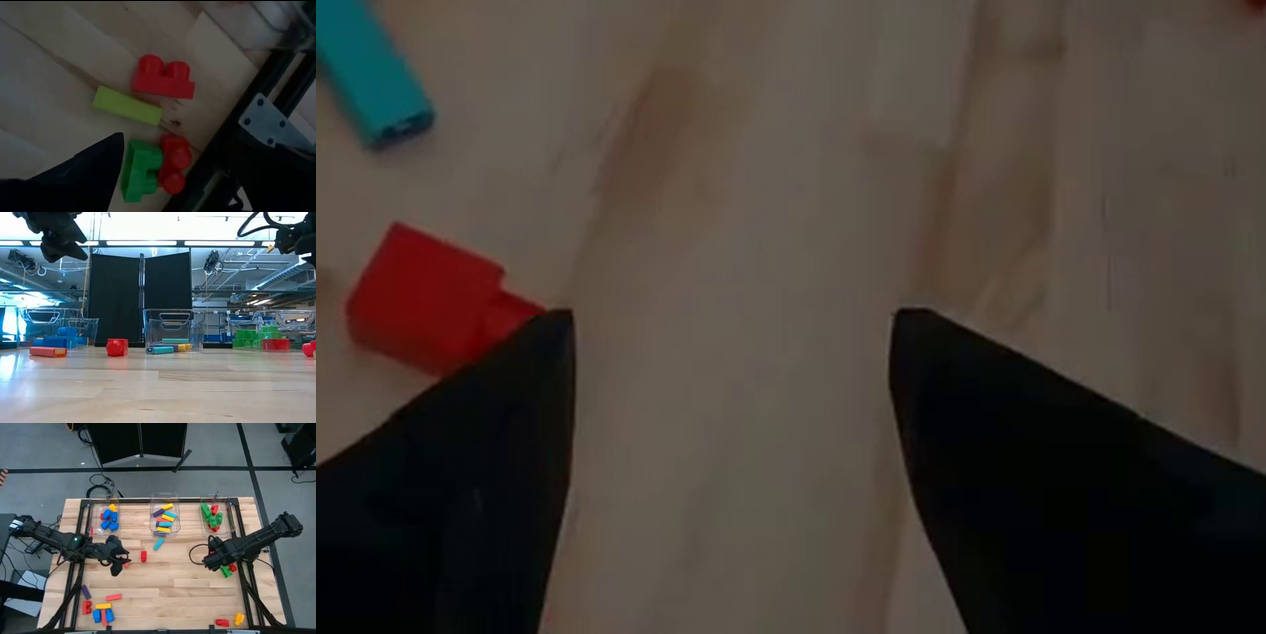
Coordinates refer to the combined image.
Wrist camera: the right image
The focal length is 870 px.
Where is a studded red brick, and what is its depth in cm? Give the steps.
Location: (423, 296)
Edges: (417, 370), (466, 251)
Size in the image = √((466 − 417)² + (370 − 251)²) = 129 px
True size ≈ 4.0 cm
Depth = focal length × true size / size in the image = 870 × 4.0 / 129 = 27.0 cm
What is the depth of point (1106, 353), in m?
0.35
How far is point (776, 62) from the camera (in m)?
0.38
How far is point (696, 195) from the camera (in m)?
0.34
